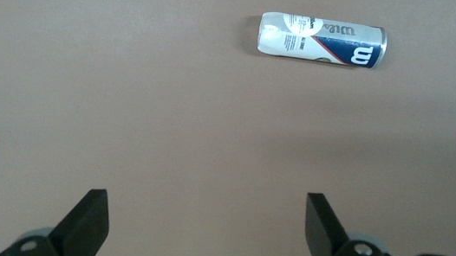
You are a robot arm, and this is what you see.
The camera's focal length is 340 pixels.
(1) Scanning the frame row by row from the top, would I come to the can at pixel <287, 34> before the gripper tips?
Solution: Yes.
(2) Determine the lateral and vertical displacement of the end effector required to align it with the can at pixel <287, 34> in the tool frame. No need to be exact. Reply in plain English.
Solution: To line the gripper up with the can at pixel <287, 34> in its own frame, it should move 11 cm right and 11 cm up.
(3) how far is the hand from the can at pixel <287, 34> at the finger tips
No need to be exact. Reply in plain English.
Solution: Measured at the fingertips, my distance to the can at pixel <287, 34> is 45 cm.
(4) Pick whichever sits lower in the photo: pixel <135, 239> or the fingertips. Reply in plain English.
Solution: In the photo, pixel <135, 239> appears lower than the fingertips.
